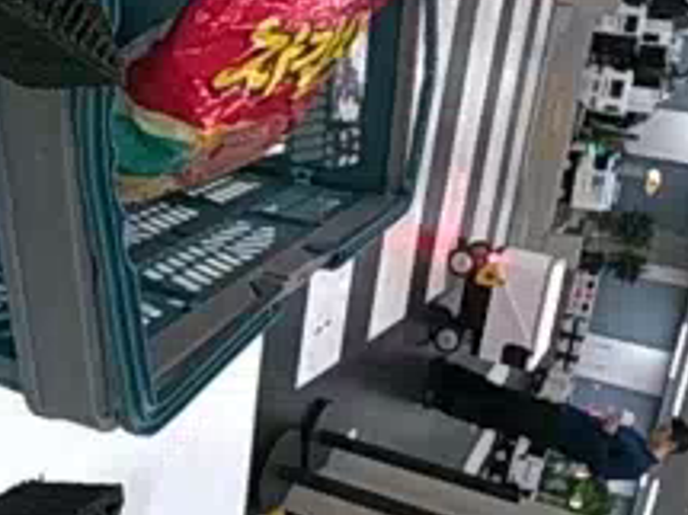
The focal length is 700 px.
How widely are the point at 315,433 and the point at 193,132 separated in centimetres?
265.9

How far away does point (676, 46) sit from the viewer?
916.6cm

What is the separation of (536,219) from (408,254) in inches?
157.29

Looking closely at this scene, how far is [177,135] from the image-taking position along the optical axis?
0.346 metres

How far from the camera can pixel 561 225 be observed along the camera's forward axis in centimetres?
937.6

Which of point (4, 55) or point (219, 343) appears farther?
point (219, 343)

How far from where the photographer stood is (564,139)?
7486mm

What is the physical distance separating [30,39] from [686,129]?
48.621ft

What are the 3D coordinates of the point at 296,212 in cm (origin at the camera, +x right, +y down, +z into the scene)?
(-2.9, -2.8, 44.4)

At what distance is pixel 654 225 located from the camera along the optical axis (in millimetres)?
13554

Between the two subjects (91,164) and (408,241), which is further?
(408,241)

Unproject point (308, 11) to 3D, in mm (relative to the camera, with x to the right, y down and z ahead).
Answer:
(-16, -116, 332)

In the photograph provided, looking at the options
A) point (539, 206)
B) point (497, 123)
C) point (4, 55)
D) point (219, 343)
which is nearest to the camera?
point (4, 55)

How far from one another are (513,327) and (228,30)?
13.922ft

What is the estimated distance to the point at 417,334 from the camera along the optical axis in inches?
164.65

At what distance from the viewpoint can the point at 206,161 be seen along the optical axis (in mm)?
391

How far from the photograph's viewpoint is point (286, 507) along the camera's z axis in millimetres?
2700

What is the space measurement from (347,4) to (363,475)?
9.787 feet

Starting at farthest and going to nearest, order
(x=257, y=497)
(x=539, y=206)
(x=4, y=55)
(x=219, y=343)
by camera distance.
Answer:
(x=539, y=206) → (x=257, y=497) → (x=219, y=343) → (x=4, y=55)

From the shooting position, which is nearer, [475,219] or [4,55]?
[4,55]

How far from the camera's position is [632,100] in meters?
9.042

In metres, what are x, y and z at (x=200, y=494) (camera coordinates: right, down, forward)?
(-0.129, 0.214, 0.624)

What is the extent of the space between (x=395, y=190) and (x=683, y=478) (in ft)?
35.107
